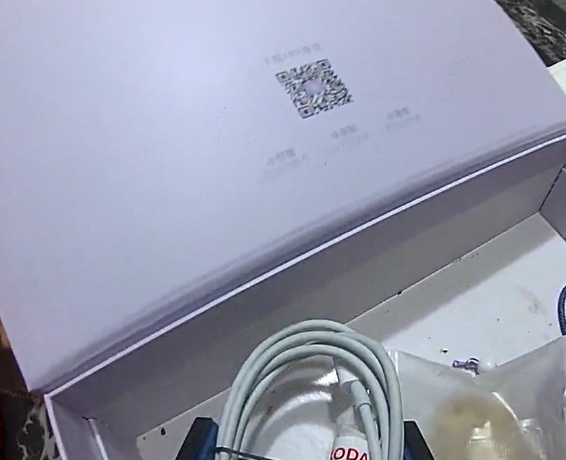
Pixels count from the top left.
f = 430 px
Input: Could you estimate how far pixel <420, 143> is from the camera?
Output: 0.128 m
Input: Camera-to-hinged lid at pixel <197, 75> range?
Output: 0.126 m
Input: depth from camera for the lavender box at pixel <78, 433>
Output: 0.100 m
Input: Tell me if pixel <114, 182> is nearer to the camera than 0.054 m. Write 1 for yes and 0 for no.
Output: 0
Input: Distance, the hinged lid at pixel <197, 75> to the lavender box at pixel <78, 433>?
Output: 0.110 m
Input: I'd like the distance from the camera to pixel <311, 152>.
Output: 0.122 m
